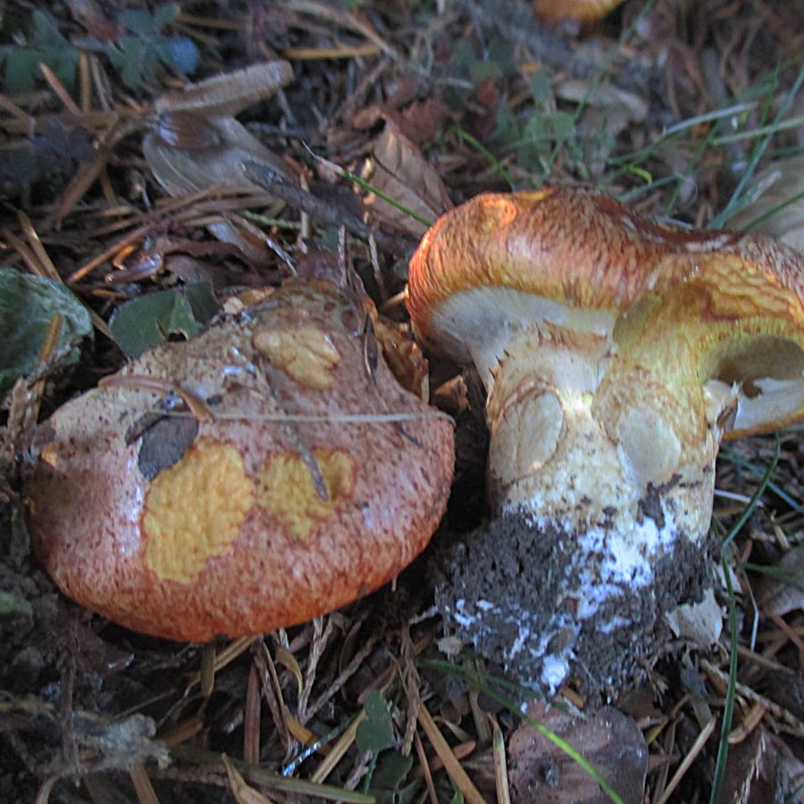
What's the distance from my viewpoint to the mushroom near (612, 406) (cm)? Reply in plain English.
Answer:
The mushroom near (612, 406) sits about 15.0 centimeters away.
